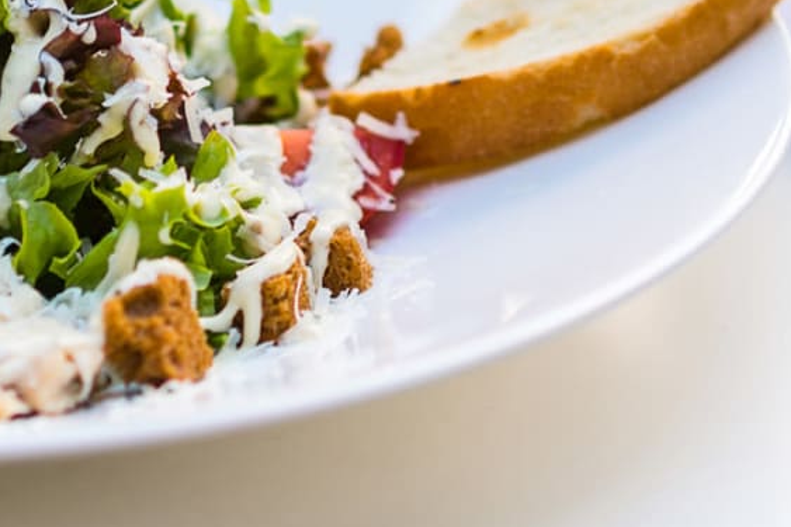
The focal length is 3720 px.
Tell me how far into the scene the crouton at x=156, y=333 sits, measured from the camera.
a: 548 mm
b: 1130 mm
c: 787 mm
=> a: 548 mm
What gripper opening do I need for the tomato slice at x=371, y=163?
a: 34 mm
b: 52 mm
c: 22 mm
=> c: 22 mm
Taking depth into account, what's the distance between the crouton at x=156, y=333 and the tomato slice at x=371, y=163?
a: 294 mm
b: 157 mm
c: 83 mm
d: 552 mm
=> c: 83 mm
